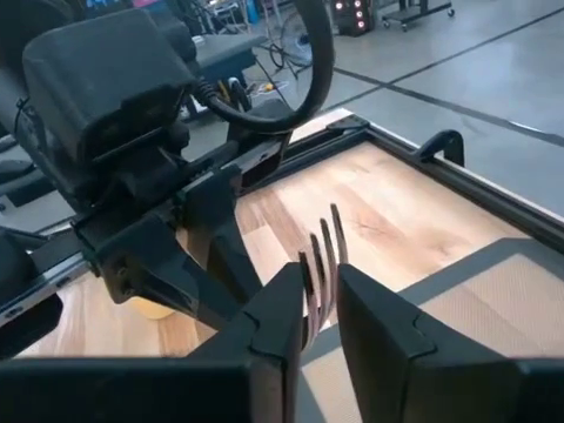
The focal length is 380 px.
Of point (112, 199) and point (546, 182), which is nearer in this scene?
point (112, 199)

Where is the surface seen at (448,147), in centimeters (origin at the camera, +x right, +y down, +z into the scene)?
(23.7, -9.1, 54.2)

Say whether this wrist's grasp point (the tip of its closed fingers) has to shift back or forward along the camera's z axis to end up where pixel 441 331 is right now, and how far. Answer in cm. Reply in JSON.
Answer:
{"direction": "back", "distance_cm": 4.2}

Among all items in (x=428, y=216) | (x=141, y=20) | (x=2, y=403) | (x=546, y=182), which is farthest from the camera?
(x=546, y=182)

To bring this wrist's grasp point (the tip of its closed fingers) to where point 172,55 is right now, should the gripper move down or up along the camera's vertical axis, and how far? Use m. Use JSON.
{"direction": "up", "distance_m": 0.076}

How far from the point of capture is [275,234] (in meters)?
0.527

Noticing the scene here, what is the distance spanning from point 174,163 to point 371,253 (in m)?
0.316

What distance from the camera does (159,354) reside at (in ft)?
1.346

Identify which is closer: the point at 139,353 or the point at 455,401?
the point at 455,401

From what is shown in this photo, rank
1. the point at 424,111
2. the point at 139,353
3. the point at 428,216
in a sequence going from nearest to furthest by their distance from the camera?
the point at 139,353
the point at 428,216
the point at 424,111

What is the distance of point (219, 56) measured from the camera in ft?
3.149

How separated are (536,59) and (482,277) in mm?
3079

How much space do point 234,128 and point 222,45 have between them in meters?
0.969

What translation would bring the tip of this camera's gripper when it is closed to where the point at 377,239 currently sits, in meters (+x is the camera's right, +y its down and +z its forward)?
(0.104, 0.014, 0.350)

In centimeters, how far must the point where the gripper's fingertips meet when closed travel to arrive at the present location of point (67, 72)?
10.3

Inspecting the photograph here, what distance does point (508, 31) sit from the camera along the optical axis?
131.97 inches

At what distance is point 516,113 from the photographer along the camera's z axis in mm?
2209

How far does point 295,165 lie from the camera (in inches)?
25.63

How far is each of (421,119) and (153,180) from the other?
8.430 ft

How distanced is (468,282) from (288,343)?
14.17 inches

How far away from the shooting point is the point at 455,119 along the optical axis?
7.697 ft

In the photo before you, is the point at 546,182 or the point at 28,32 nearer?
the point at 28,32

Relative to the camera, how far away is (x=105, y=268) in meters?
0.152

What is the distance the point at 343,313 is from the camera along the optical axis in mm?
95

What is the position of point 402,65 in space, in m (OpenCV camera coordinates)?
(1.072, -1.299, 3.394)

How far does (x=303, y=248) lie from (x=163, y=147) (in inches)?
12.85

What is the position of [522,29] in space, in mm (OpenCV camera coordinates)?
(2080, -1570, 3284)
